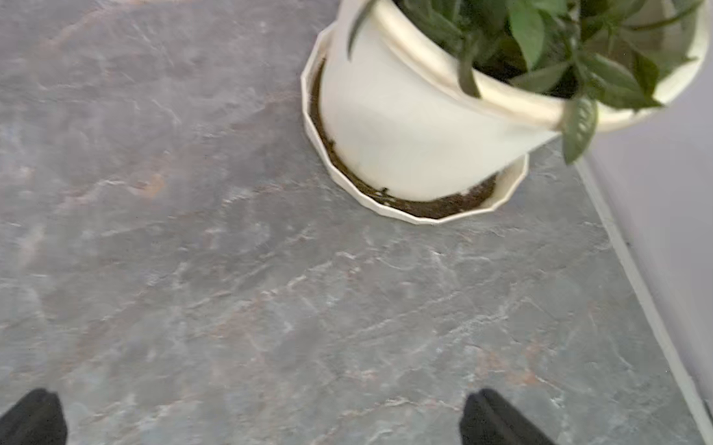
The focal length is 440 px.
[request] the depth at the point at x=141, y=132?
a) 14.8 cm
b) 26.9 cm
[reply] b
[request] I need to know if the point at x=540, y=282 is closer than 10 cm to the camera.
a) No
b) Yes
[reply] a
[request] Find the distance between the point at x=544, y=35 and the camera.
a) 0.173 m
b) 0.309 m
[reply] a
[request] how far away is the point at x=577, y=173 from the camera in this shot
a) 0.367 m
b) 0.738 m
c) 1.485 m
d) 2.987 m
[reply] a
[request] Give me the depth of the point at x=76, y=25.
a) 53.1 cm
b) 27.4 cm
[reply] b
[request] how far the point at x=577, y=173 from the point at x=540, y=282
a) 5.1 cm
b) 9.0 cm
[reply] b
